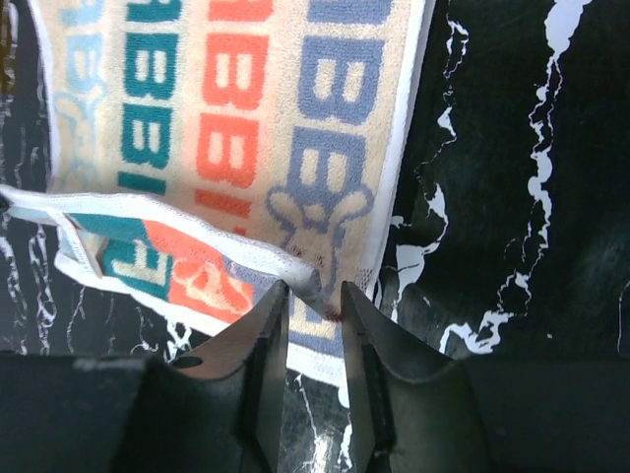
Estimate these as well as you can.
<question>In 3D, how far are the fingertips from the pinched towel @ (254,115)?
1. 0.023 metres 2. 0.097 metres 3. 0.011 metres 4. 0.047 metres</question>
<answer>2</answer>
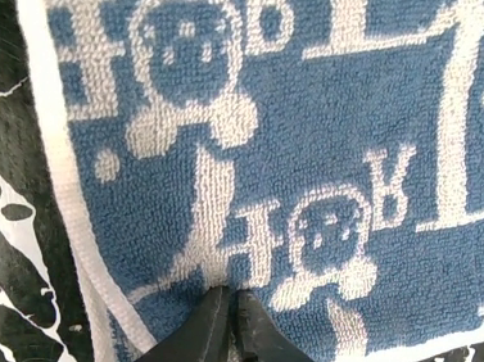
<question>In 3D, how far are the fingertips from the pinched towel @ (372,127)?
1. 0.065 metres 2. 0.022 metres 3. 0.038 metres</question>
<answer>1</answer>
